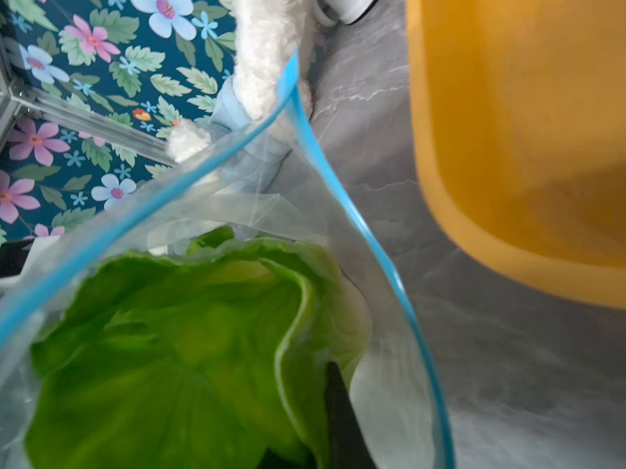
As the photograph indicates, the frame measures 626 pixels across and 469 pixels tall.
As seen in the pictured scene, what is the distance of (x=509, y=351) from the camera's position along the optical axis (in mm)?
123

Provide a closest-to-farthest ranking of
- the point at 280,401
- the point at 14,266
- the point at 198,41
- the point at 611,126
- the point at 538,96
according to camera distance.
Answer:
the point at 280,401 < the point at 611,126 < the point at 538,96 < the point at 14,266 < the point at 198,41

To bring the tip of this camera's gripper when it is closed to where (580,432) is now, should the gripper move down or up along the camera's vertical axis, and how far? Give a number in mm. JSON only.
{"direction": "down", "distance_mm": 22}

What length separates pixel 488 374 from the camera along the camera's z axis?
128 millimetres

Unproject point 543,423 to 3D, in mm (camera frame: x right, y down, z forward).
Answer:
(94, 73, 110)

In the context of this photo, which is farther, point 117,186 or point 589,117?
point 117,186

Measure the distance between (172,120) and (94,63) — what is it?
6.02 inches

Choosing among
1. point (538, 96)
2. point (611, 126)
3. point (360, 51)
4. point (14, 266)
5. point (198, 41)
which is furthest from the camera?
point (198, 41)

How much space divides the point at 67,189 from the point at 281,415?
734mm

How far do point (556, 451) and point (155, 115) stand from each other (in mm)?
727

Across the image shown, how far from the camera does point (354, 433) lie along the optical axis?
61 mm

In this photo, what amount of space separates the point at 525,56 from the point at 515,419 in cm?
16.8

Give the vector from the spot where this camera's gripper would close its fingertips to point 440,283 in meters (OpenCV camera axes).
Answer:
(0.075, -0.022, 0.058)

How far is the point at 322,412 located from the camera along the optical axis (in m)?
0.073

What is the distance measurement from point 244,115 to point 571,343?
28.0 cm

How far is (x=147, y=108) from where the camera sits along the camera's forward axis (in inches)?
21.89

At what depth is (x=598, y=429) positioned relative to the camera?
99 millimetres

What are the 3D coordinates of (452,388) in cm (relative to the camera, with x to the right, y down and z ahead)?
(7.2, 7.5, 13.9)

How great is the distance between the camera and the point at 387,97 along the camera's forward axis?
21.9 cm

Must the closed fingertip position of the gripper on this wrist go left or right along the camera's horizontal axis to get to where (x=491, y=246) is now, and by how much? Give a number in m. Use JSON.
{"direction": "right", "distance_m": 0.050}

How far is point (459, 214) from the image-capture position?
3.23 inches

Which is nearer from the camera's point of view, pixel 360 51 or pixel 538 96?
pixel 538 96

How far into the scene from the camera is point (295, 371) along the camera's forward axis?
77 millimetres

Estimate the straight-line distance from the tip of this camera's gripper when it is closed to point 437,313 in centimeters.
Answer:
9.2

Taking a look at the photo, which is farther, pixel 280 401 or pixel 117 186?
pixel 117 186

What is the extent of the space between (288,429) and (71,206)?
72.7 centimetres

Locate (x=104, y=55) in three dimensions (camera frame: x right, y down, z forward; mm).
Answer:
(-365, -292, 445)
